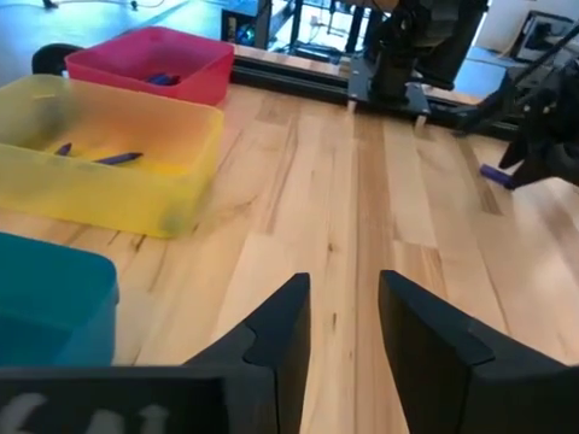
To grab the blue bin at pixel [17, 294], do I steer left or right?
left

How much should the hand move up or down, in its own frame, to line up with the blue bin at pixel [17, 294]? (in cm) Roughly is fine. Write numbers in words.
seven centimetres down

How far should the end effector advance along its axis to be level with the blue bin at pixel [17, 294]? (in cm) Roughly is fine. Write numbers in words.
eleven centimetres

